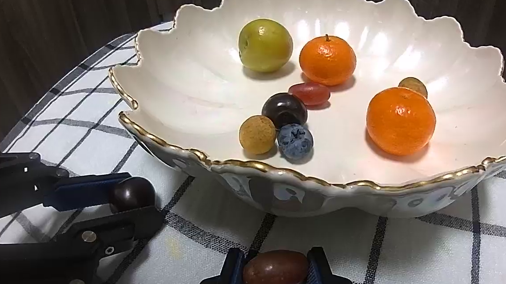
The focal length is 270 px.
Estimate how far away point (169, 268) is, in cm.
12.9
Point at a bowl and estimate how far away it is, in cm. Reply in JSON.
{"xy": [188, 92], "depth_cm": 19.7}
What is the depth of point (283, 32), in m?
0.202
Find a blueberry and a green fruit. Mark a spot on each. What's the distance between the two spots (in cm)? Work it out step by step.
Blueberry: at (294, 140), depth ≈ 15.4 cm
Green fruit: at (265, 39), depth ≈ 20.0 cm
Difference across the image ≈ 9.3 cm
Depth difference = 20.0 - 15.4 = 4.6 cm
Distance = √(difference across the image² + depth difference²) = √(9.3² + 4.6²) = 10.4 cm
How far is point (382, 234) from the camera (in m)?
0.136
